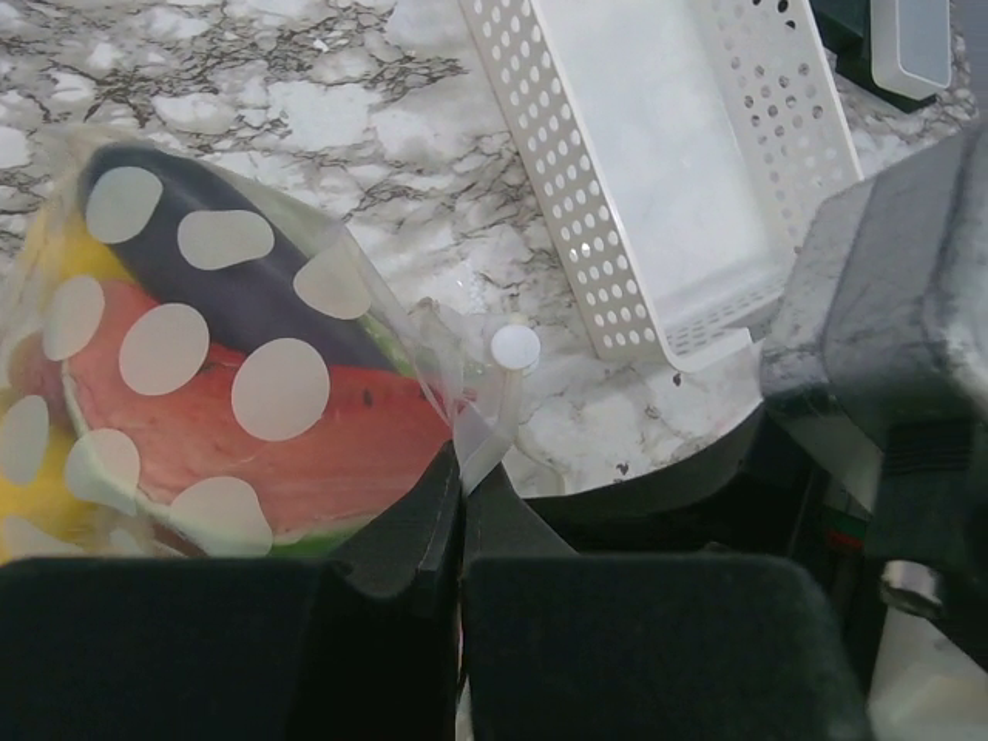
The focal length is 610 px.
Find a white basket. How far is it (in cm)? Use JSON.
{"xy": [681, 131], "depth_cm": 45.2}
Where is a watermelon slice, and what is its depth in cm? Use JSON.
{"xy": [328, 479], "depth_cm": 16.9}
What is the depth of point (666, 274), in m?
0.443
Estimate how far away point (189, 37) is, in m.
0.326
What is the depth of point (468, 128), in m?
0.388
